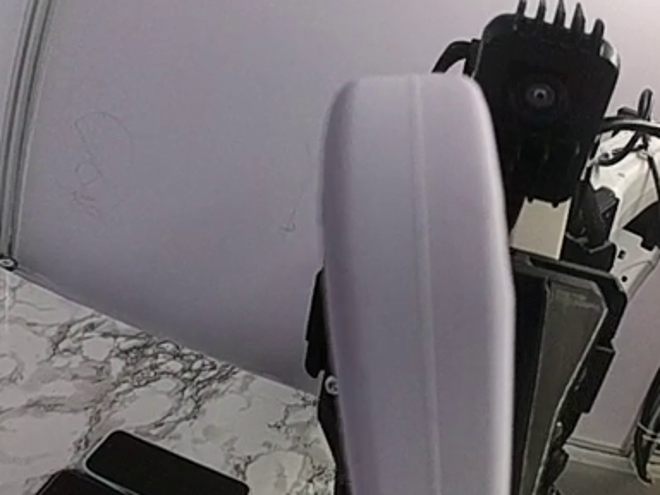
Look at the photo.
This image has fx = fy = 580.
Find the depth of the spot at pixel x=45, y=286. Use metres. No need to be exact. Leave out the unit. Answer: 0.83
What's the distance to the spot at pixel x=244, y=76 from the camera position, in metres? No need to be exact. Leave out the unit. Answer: 0.72
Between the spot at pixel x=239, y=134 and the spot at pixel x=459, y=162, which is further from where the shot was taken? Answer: spot at pixel x=239, y=134
